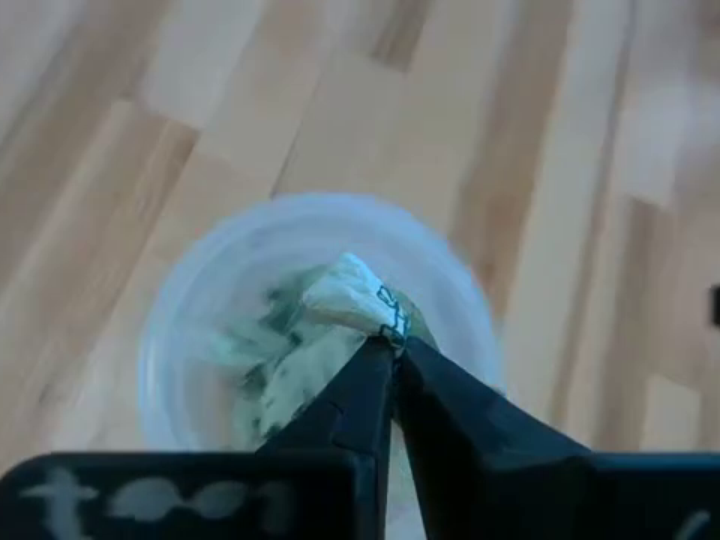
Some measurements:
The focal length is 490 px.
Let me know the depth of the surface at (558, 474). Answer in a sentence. The camera is separated from the surface at (558, 474) by 1.6 in.
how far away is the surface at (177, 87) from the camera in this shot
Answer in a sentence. The surface at (177, 87) has a depth from the camera of 9.7 in.
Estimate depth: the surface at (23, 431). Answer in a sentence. Along the camera's viewing axis, the surface at (23, 431) is 7.6 in out.
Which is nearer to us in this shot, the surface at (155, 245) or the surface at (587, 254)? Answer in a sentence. The surface at (155, 245) and the surface at (587, 254) differ in depth, and the closer of them is the surface at (155, 245).
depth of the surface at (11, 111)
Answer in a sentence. In camera coordinates, the surface at (11, 111) has a depth of 8.8 in.
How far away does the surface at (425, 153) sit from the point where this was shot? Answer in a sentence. The distance from the camera to the surface at (425, 153) is 10.5 in.
